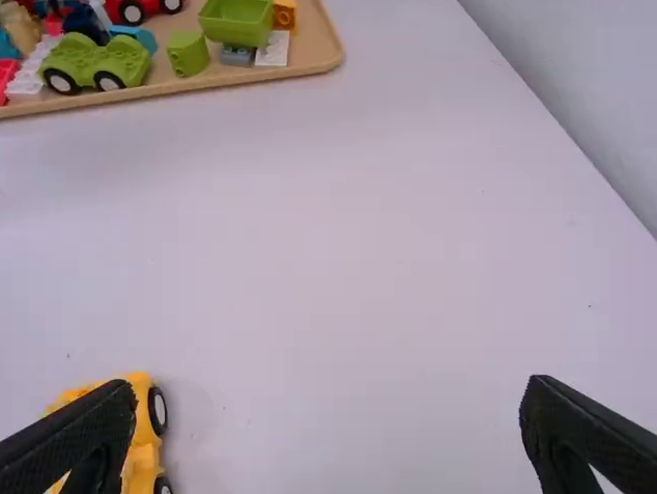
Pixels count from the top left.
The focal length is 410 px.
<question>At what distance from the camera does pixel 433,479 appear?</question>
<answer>22.4 centimetres.</answer>
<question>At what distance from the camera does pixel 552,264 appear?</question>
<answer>30.5 centimetres.</answer>
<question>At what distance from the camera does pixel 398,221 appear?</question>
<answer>32.4 centimetres.</answer>
